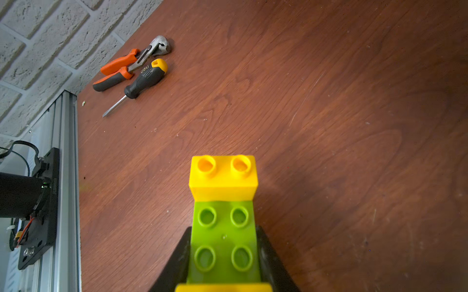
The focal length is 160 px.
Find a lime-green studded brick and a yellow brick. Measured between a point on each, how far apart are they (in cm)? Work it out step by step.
Lime-green studded brick: pixel (223, 248), depth ≈ 7.6 cm
Yellow brick: pixel (223, 177), depth ≈ 8.0 cm
Offset in the image plane ≈ 3.0 cm
Depth offset = 8.0 - 7.6 = 0.4 cm
Total distance = √(offset in the image plane² + depth offset²) = √(3.0² + 0.4²) = 3.0 cm
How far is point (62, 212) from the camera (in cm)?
26.8
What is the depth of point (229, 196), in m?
0.085
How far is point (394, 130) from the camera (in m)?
0.116
